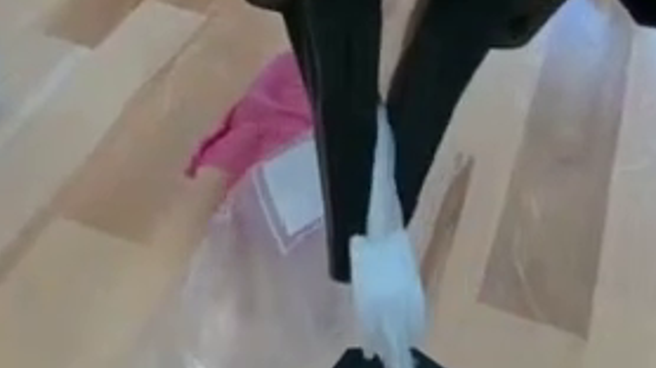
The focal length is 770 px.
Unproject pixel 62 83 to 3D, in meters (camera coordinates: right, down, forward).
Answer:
(-0.134, -0.050, 0.384)

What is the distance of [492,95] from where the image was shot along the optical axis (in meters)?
0.407

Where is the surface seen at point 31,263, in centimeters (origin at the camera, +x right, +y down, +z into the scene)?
(-12.1, 3.2, 30.3)

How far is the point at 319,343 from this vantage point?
0.951 feet

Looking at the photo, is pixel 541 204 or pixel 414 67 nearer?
pixel 414 67

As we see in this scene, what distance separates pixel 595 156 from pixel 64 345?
262mm

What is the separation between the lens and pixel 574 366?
29.3 cm

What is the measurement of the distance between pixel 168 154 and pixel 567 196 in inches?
7.31

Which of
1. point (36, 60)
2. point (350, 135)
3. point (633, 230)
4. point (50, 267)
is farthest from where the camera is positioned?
point (36, 60)

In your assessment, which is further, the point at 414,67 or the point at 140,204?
the point at 140,204

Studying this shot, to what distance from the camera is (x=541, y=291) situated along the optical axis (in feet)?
1.041

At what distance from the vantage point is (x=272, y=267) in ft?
1.028

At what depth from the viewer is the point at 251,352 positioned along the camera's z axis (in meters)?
0.283

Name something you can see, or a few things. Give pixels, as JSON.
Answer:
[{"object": "wrapper", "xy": [388, 324]}]

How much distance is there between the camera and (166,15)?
43.3cm

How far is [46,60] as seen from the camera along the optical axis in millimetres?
396

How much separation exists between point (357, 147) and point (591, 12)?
362 mm
